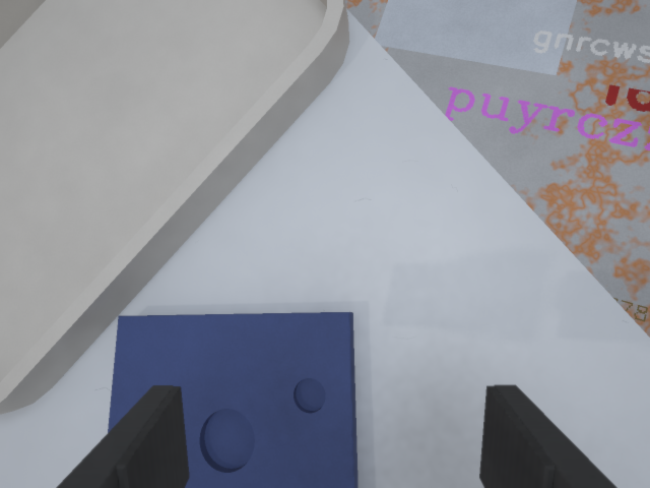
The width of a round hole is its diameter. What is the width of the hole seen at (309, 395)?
13 mm
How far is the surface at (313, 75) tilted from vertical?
0°
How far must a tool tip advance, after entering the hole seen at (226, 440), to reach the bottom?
4 mm
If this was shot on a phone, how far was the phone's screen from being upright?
75°
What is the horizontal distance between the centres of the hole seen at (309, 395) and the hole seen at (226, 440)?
39 mm
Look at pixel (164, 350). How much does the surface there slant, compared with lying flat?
0°
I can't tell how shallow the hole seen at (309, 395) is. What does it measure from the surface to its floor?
4 mm
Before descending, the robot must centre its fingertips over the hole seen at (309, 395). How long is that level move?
22 mm
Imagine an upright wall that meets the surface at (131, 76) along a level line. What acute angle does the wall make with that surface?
90°
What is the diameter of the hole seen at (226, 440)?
24 mm
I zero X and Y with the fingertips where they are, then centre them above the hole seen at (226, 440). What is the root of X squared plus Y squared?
61 mm
